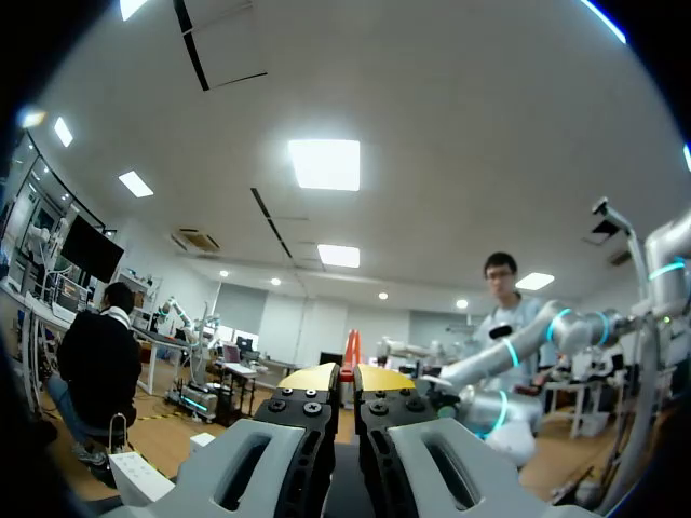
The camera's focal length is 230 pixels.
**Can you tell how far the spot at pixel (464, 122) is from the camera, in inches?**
49.3 in

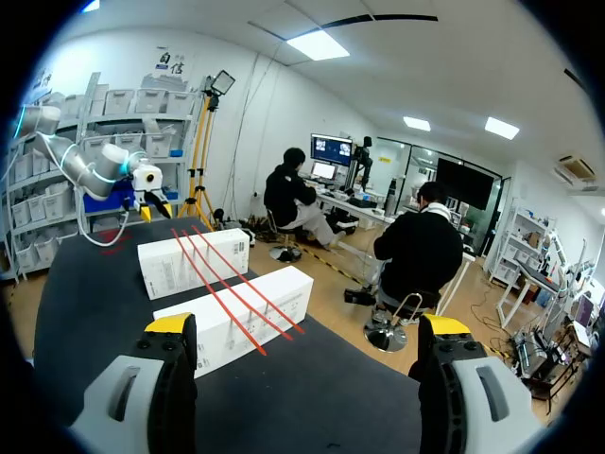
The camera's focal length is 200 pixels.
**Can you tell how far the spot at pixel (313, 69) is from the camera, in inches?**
96.2 in

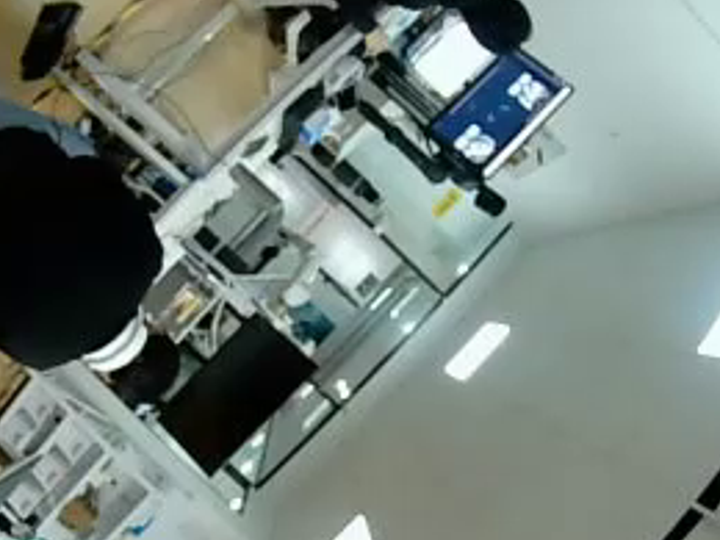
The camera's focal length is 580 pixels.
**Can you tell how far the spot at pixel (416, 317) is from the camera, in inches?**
254.4 in

